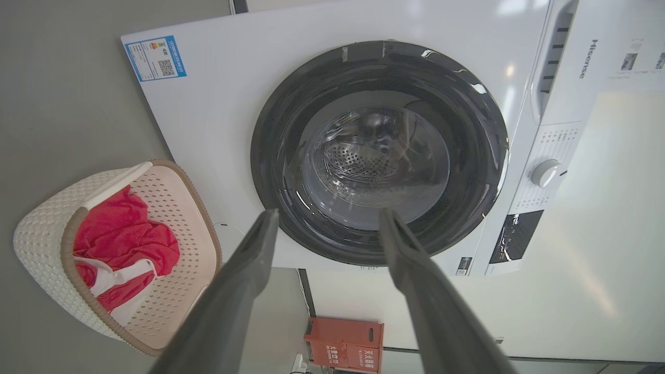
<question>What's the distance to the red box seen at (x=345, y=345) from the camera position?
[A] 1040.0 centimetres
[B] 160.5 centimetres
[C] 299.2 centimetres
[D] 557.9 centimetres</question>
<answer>B</answer>
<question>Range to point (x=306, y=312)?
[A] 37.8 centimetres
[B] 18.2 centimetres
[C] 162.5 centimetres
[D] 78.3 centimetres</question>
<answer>C</answer>
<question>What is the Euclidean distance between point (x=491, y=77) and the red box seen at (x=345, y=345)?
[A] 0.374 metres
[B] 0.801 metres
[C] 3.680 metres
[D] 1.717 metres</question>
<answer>D</answer>
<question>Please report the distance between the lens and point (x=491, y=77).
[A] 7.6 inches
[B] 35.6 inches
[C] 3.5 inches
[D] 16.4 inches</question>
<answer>D</answer>
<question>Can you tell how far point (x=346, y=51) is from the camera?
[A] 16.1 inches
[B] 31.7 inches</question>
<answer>A</answer>
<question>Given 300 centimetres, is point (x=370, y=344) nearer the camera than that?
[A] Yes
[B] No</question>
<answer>A</answer>
